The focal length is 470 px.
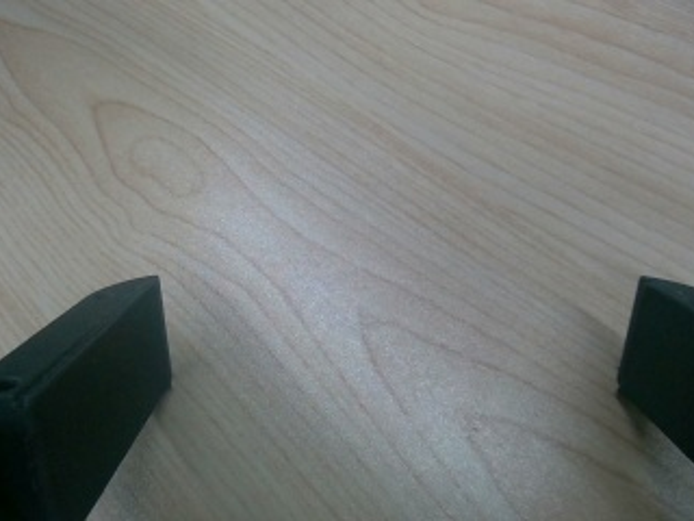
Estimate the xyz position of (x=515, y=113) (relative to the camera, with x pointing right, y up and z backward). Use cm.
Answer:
(4.4, 3.8, -12.3)

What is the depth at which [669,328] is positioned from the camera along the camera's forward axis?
0.071 meters

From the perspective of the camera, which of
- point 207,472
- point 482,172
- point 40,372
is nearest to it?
point 40,372

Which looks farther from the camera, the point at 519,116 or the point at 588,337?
the point at 519,116

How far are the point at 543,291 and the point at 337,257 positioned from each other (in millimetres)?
45

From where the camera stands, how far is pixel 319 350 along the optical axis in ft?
0.312

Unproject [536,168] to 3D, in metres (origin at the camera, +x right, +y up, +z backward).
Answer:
(0.046, 0.023, -0.115)

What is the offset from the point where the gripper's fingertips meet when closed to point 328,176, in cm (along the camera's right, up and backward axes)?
(-1.4, 2.9, -0.3)

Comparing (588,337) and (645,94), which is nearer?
(588,337)

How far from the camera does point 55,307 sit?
3.97 inches

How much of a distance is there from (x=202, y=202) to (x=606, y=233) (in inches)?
3.69

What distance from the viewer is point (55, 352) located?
59 millimetres

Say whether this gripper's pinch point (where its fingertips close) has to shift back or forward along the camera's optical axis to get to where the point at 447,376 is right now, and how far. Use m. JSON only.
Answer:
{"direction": "back", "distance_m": 0.020}

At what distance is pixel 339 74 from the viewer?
13.1 cm

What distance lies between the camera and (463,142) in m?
0.119

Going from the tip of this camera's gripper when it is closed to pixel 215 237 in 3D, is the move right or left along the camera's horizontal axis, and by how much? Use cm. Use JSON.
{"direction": "left", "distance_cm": 4.0}

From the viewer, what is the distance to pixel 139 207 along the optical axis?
11.2 centimetres

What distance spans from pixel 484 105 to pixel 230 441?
102 mm

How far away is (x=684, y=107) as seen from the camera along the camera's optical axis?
0.405 feet

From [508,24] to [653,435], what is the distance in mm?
116

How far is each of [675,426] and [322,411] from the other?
5.8 centimetres

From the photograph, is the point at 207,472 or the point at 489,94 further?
the point at 489,94

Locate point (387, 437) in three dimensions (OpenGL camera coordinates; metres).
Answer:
(0.007, -0.033, -0.087)

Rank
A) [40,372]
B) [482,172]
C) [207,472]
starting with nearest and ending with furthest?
[40,372]
[207,472]
[482,172]

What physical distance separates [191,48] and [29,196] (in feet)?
0.200

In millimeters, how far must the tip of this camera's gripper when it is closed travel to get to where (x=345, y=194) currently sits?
26

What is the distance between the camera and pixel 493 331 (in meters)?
0.096
